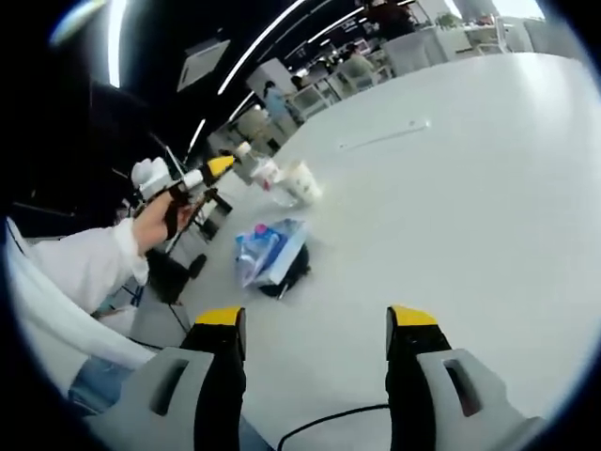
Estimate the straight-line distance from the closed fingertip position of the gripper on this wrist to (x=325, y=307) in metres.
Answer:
0.107

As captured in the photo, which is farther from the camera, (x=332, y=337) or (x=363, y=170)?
(x=363, y=170)

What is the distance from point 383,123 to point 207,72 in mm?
4107

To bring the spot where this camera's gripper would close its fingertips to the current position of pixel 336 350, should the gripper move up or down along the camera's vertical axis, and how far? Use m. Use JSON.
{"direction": "down", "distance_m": 0.081}

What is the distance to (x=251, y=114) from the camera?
451.6 cm

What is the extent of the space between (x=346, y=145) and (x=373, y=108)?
22.1cm

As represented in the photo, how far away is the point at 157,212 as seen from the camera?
0.260 meters

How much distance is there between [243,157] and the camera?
1.265ft

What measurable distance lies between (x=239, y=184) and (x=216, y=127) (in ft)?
11.895

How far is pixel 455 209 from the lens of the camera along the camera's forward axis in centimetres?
18.6

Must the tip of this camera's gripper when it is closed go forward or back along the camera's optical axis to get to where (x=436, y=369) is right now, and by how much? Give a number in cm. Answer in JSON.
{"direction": "back", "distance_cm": 8.6}

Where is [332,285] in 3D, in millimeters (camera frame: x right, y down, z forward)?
(28, 81, 239)

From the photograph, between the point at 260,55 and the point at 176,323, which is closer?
the point at 176,323

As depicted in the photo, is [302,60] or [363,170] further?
[302,60]

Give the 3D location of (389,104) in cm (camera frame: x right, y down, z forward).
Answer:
(24.3, -35.8, 50.8)

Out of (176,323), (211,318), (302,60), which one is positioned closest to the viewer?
(211,318)

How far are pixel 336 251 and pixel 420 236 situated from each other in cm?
11.7

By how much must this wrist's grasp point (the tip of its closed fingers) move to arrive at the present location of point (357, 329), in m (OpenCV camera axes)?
(0.036, 0.057, 0.051)

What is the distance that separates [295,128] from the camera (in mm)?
3548

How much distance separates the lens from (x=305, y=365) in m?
0.180

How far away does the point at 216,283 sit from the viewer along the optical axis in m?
0.456

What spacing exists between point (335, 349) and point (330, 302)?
2.43 inches

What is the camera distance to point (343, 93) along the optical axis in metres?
3.136

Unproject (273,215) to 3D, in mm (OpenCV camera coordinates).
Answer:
(-92, -11, 488)

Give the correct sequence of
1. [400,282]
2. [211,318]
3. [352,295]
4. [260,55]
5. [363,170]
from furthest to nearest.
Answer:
[260,55]
[363,170]
[352,295]
[400,282]
[211,318]

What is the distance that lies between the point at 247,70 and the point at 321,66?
2.652 meters

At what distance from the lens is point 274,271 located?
0.811 feet
